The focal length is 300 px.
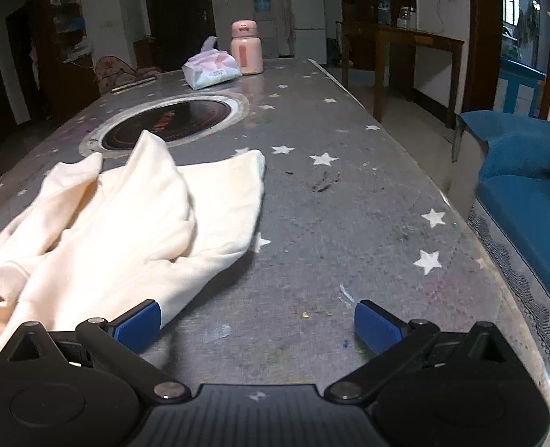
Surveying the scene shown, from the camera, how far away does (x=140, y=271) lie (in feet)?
0.527

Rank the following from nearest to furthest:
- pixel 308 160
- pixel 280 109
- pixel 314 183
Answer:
pixel 314 183, pixel 308 160, pixel 280 109

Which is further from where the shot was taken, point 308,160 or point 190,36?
point 190,36

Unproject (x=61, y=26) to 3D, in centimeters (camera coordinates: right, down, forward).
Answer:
(-255.9, -246.1, 237.3)

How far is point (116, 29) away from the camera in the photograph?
9.758 feet

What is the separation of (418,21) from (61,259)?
303.7 centimetres

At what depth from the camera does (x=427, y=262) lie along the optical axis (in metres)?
0.197

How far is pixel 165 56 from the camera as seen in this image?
3998mm

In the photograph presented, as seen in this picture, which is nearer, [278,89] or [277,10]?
[278,89]

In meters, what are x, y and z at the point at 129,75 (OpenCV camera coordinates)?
(-1.877, -1.961, 3.244)

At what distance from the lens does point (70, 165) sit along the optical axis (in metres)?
0.341

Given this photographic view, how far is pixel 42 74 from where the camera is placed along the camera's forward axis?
2.521m

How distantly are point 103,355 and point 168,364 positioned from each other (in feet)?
0.315

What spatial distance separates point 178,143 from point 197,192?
6.31 inches

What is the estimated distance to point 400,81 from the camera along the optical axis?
2.777 m

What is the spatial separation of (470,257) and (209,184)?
23.7cm

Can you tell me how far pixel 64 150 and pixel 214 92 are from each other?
334 millimetres

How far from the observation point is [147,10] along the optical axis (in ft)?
11.449

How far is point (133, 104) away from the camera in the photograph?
61.4cm

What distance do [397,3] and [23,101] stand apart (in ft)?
16.759

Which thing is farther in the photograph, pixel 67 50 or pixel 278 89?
pixel 67 50

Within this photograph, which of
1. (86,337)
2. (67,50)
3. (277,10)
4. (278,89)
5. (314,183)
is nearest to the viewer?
(86,337)

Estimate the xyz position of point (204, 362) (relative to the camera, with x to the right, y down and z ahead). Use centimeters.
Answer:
(-3.8, 7.6, 14.9)
